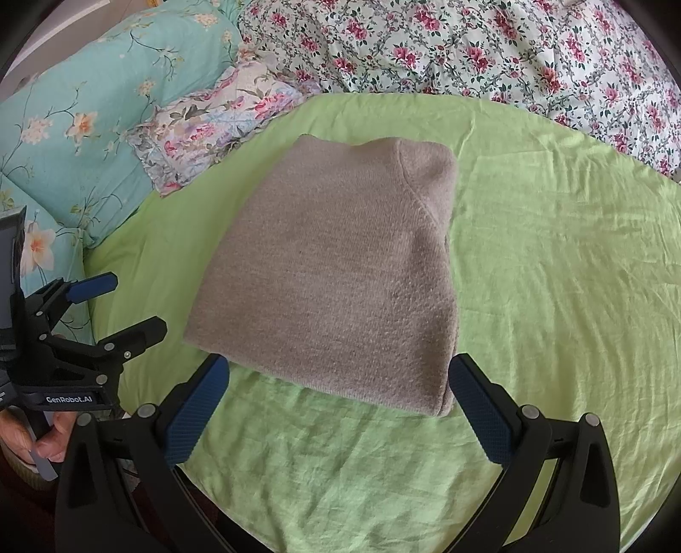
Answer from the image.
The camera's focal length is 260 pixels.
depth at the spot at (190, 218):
40 cm.
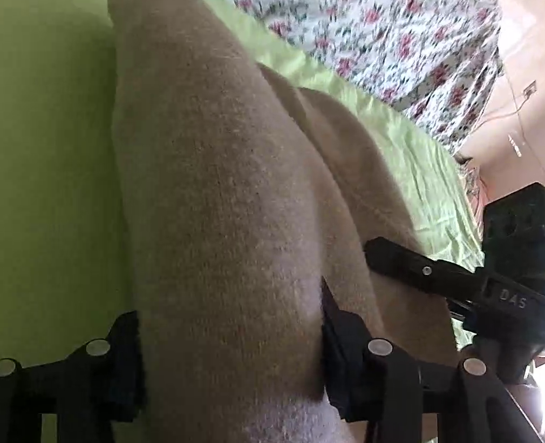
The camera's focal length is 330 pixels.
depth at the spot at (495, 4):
51 cm.
